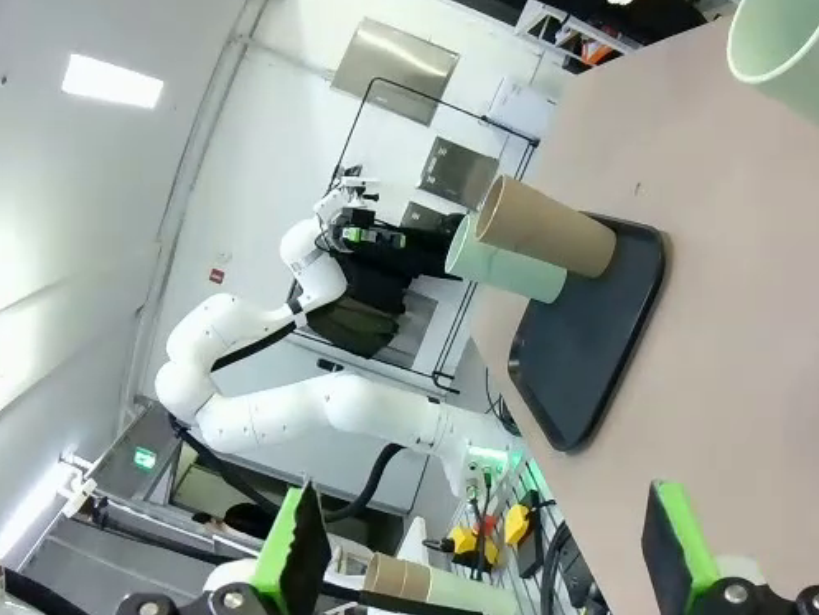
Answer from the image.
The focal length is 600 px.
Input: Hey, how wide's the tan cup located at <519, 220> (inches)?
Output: about 2.7 inches
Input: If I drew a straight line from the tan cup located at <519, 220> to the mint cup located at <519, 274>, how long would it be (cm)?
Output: about 15.8 centimeters
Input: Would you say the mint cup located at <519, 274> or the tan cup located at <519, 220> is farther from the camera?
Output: the mint cup
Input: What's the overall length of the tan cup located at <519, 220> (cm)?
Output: about 16.8 centimeters
